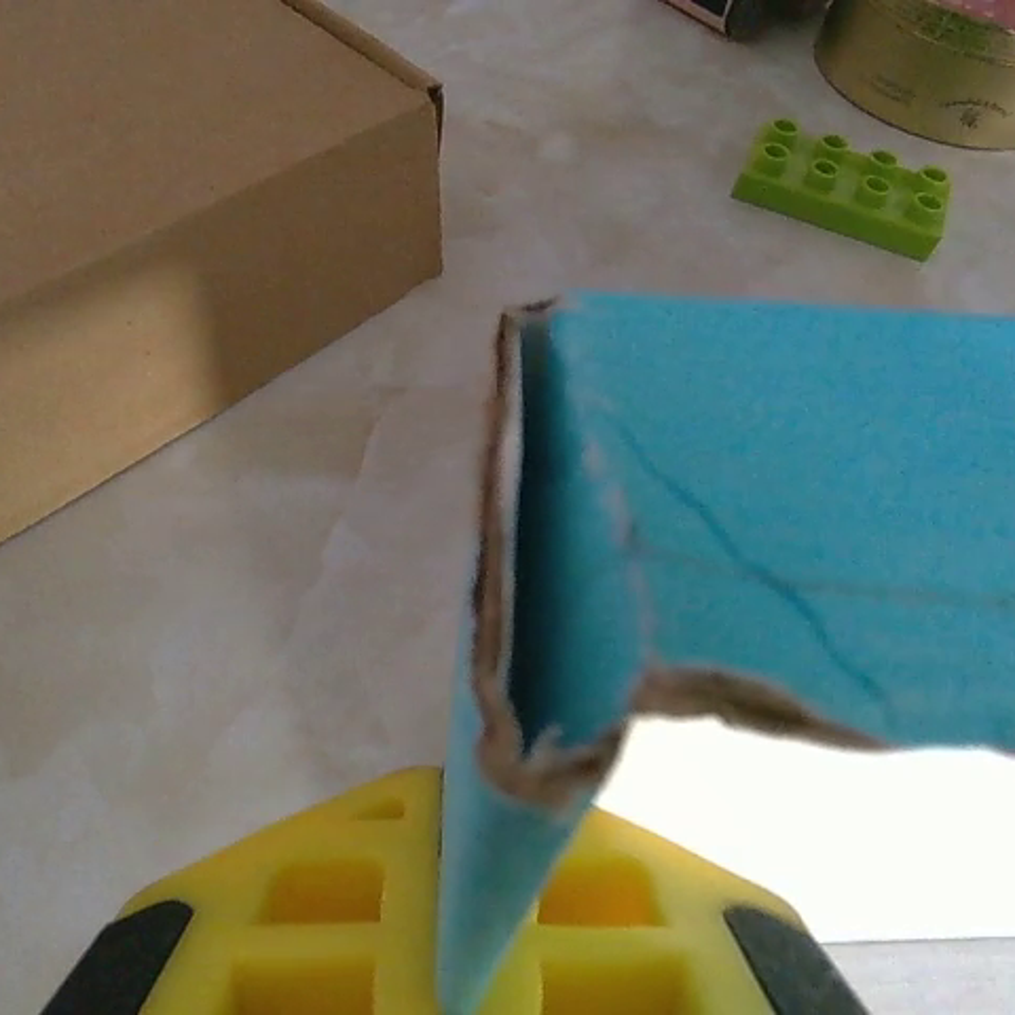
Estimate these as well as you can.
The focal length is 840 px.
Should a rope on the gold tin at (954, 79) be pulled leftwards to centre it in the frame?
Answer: yes
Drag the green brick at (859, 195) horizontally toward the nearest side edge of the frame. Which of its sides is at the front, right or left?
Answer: right
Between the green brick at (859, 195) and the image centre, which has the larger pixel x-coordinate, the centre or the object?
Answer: the object
